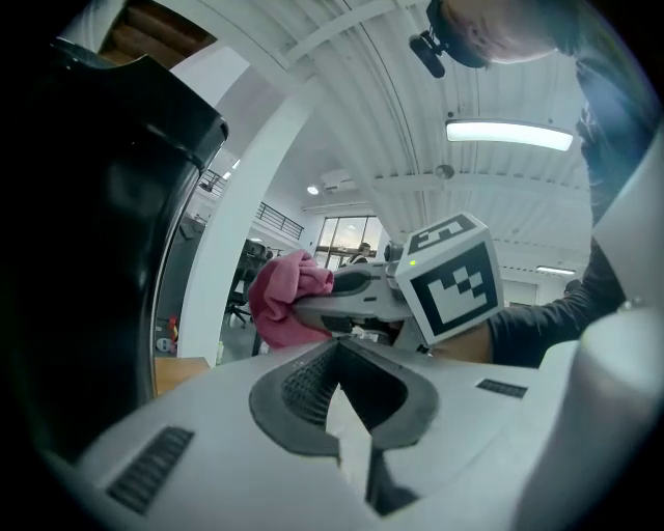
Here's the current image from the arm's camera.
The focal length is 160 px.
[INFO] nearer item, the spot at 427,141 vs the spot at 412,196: the spot at 427,141
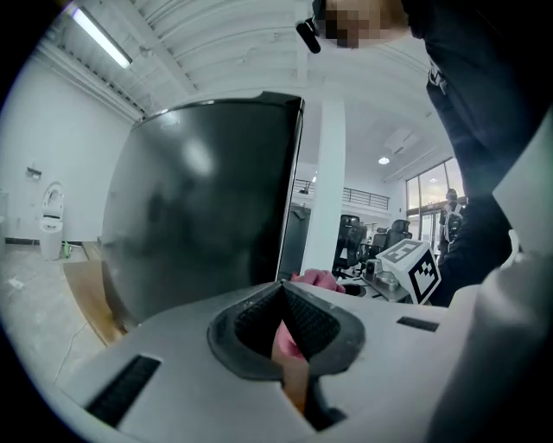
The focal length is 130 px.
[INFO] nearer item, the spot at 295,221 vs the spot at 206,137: the spot at 206,137
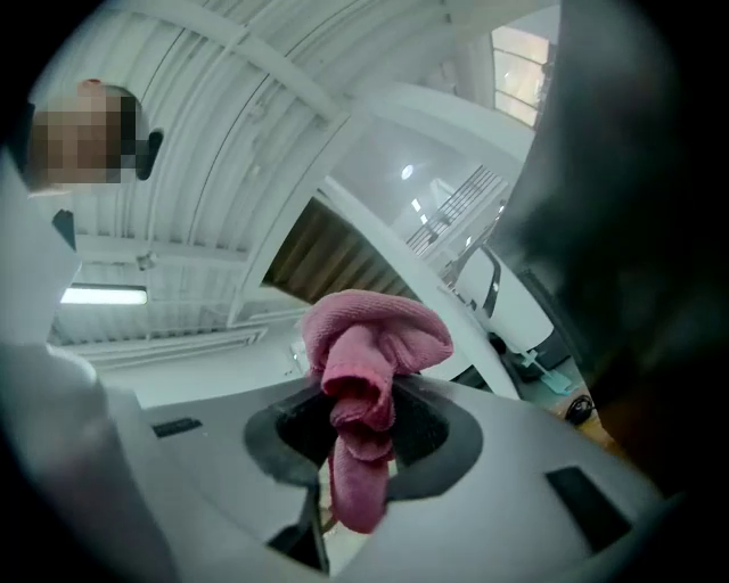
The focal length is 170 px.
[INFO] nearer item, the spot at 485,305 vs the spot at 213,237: the spot at 485,305
